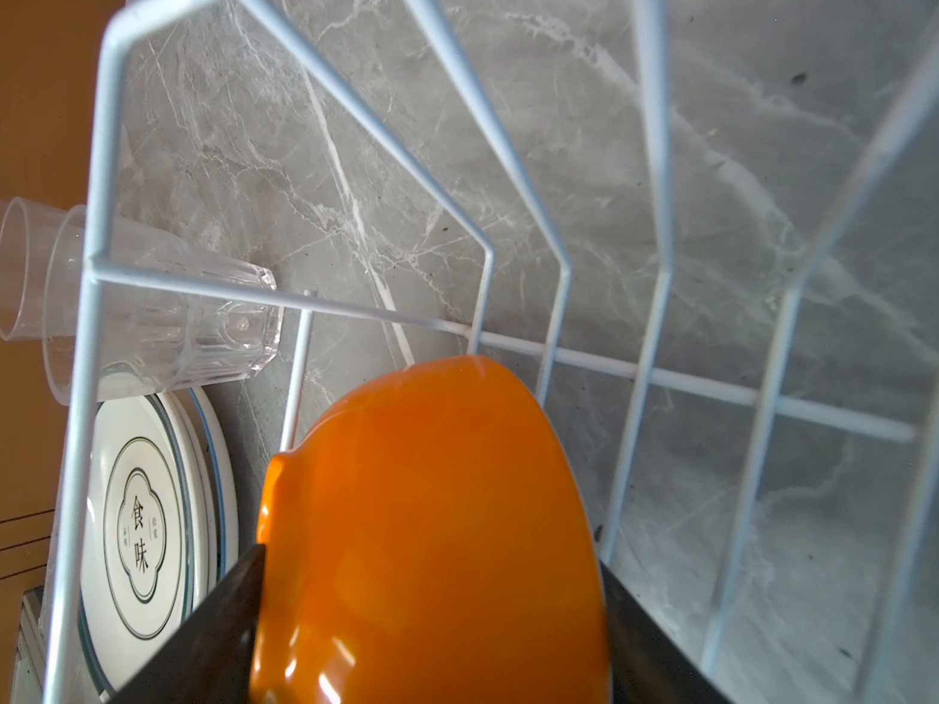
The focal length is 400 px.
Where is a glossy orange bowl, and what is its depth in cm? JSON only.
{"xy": [433, 595], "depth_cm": 6.9}
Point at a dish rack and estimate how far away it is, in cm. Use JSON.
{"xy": [858, 185], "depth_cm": 10.2}
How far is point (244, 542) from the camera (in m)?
0.243
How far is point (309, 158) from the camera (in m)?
0.228
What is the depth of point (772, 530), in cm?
10.8
